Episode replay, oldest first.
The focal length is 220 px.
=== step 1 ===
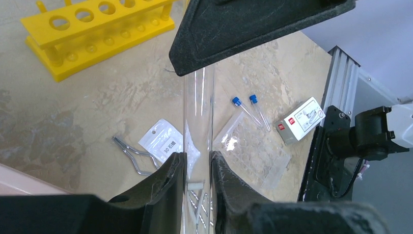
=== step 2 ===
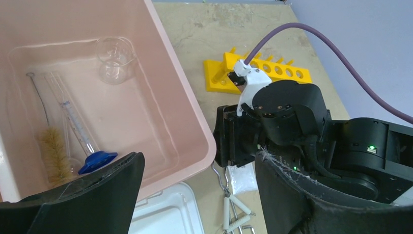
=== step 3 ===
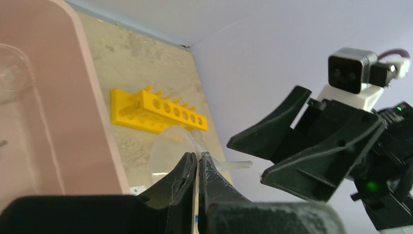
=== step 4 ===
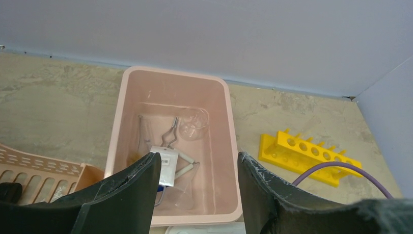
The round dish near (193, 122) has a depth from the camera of 55.3 centimeters.
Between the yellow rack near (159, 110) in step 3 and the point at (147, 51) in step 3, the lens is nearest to the yellow rack near (159, 110) in step 3.
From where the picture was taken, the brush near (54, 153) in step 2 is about 30.0 centimeters away.
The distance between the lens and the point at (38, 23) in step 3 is 26.8 centimeters.
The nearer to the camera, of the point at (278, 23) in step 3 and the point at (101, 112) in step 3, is the point at (101, 112) in step 3.
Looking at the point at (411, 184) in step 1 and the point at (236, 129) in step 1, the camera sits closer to the point at (236, 129) in step 1.
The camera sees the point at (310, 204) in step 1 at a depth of 3.2 centimeters.
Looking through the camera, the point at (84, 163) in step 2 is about 32.5 centimeters away.
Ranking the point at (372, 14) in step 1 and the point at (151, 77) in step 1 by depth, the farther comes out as the point at (372, 14) in step 1.
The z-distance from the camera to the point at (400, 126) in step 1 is 34.6 centimeters.
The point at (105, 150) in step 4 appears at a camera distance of 47.6 centimeters.
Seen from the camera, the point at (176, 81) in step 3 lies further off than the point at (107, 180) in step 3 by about 44.7 centimeters.
